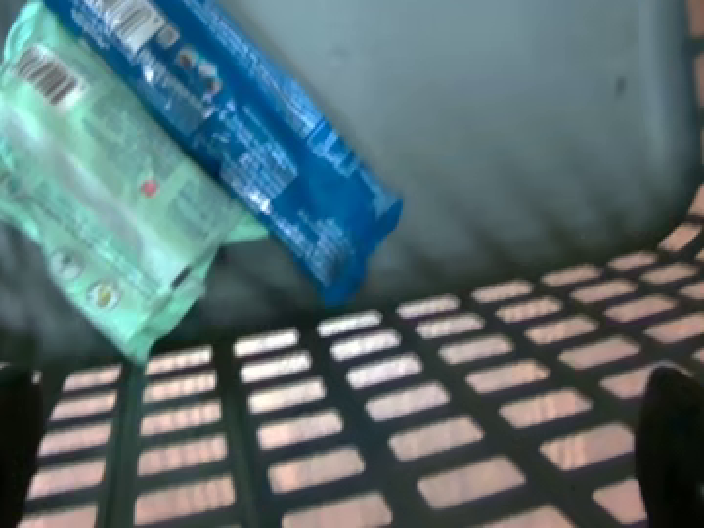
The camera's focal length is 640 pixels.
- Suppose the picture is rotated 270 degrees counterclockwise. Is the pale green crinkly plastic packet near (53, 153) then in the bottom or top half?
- top
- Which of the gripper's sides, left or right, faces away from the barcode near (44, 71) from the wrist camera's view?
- right
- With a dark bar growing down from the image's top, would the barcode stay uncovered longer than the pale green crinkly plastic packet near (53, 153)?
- no
